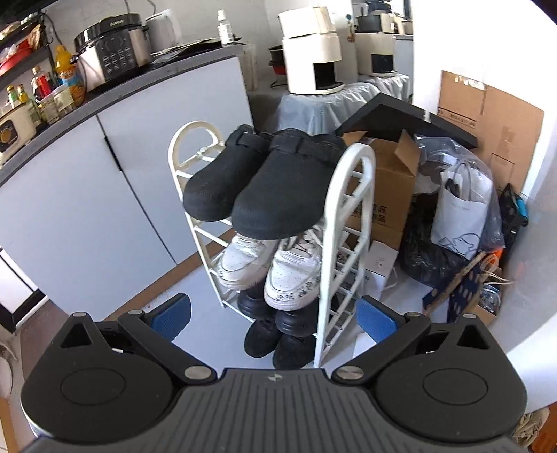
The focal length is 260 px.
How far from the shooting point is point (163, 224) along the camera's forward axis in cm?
85.4

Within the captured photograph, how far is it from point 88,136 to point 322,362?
96.1cm

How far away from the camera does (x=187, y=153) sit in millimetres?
785

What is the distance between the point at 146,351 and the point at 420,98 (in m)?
1.177

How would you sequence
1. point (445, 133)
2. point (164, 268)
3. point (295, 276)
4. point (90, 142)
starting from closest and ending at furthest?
1. point (295, 276)
2. point (90, 142)
3. point (445, 133)
4. point (164, 268)

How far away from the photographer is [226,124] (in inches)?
32.46

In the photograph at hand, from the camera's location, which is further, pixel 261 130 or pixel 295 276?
pixel 261 130

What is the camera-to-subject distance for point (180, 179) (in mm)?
588

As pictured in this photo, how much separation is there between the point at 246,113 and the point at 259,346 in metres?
0.778

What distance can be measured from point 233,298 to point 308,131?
690mm

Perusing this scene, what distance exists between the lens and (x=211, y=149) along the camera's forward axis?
2.065 feet

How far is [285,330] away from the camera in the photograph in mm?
565

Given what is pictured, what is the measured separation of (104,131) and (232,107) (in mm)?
437

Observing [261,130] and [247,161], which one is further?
[261,130]

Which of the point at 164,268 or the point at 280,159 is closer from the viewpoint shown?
the point at 280,159

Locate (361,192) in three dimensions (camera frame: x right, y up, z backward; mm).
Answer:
(143, 72, -408)

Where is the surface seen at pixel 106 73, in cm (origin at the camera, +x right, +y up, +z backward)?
(-55.1, 52.7, -57.8)

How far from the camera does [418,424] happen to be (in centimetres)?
3.7

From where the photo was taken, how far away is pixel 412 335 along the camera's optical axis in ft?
0.234

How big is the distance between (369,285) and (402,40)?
67.43 inches

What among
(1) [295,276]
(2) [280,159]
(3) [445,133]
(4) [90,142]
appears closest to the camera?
(2) [280,159]

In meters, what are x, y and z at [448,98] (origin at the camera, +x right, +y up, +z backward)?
(0.663, 0.525, -0.721)

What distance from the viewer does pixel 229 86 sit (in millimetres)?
751
